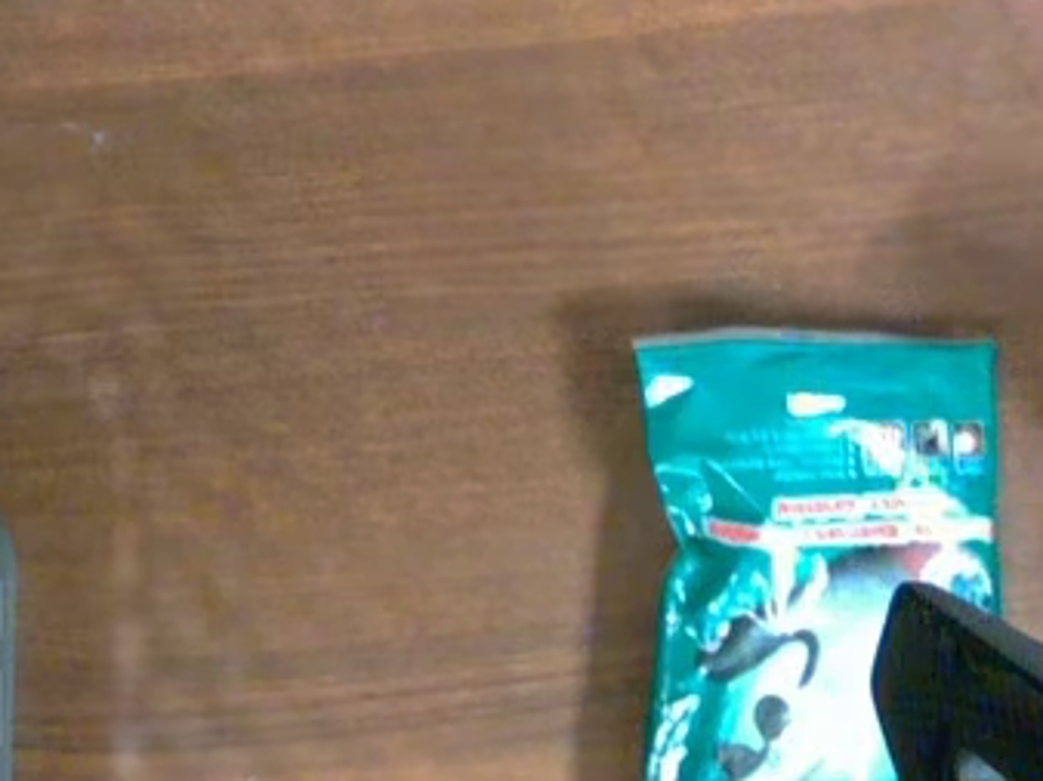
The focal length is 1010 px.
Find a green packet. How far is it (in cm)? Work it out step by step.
Location: (822, 430)
Edge pixels: (664, 589), (998, 585)
Size in the image = sqrt((998 - 664)^2 + (589 - 585)^2) = 334 px
Real size ≈ 12.0 cm
Distance from the camera = focal length * real size / size in the image = 1010 * 12.0 / 334 = 36.3 cm
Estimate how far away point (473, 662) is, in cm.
38.1
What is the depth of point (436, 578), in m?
0.386
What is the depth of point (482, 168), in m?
0.408
